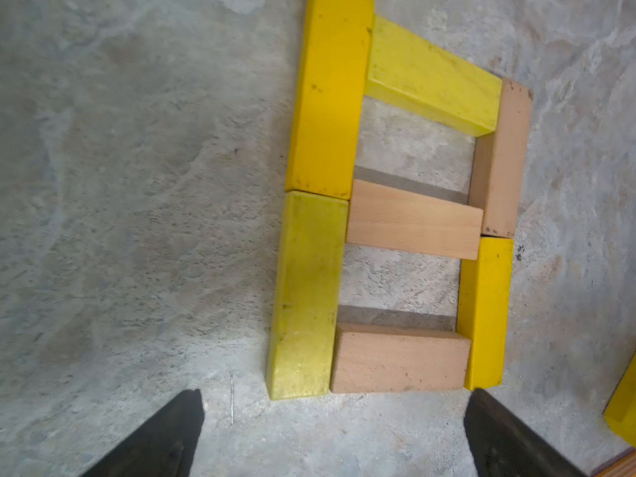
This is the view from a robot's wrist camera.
Q: In gripper coordinates, how is the yellow block at pixel column 420, row 78 offset from the fingertips? Answer in a sentence.
A: Relative to the jaws and in their own frame, the yellow block at pixel column 420, row 78 is 4 cm to the right, 9 cm up and 10 cm forward.
Q: Approach-axis distance from fingertips to the tan block at pixel column 384, row 358, please. Answer in a sentence.
A: The along-axis distance from the fingertips to the tan block at pixel column 384, row 358 works out to 4 cm.
Q: Find the distance between the yellow bar at pixel column 340, row 10 and the camera. Answer in a sentence.
A: The camera is separated from the yellow bar at pixel column 340, row 10 by 12 cm.
Q: left or right of the gripper, the tan block at pixel column 384, row 358? Answer in a sentence.
A: To center on the tan block at pixel column 384, row 358, the arm must translate right.
